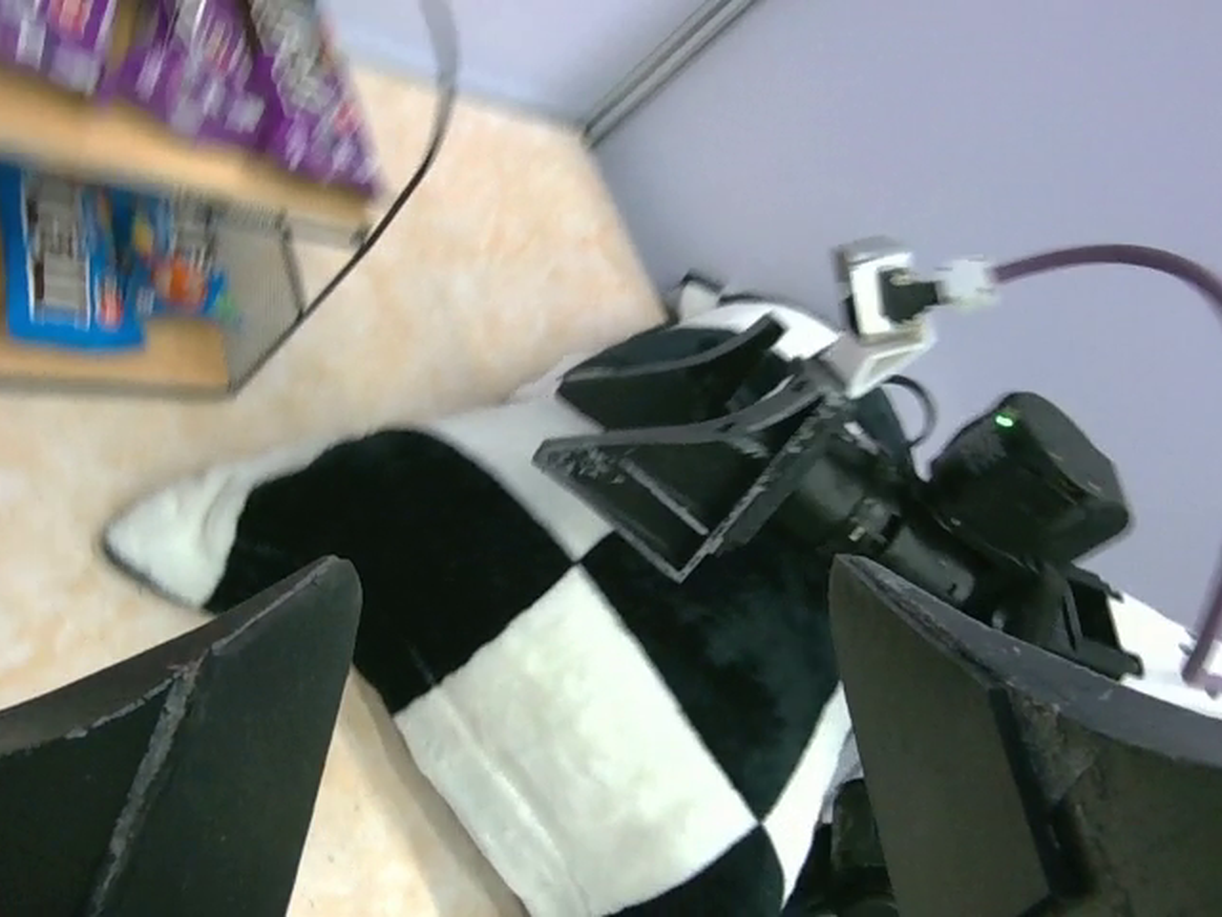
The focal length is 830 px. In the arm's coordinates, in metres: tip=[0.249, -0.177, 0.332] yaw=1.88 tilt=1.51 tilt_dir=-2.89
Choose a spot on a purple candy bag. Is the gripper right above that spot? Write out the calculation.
Purple candy bag: at (182, 77)
Going straight down, the gripper lands at: (56, 836)
Gap right in the image ~ -0.090 m (measured parallel to the ground, though from here the point appears right of the landing spot)
Gap up in the image ~ 0.234 m
Image right, in the arm's axes = (cos(yaw), sin(yaw)) = (cos(1.88), sin(1.88)) = (-0.304, 0.953)
Image up, in the arm's axes = (-sin(yaw), cos(yaw)) = (-0.953, -0.304)
Move = gap right * image right + gap up * image up = -0.090 * (-0.304, 0.953) + 0.234 * (-0.953, -0.304) = (-0.196, -0.157) m
Target = tip + move = (0.249, -0.177) + (-0.196, -0.157) = (0.053, -0.334) m
Length of the move = sqrt((-0.196)**2 + (-0.157)**2) = 0.251 m
Lined up (within 0.02 m)? 0.251 >= 0.02, so no
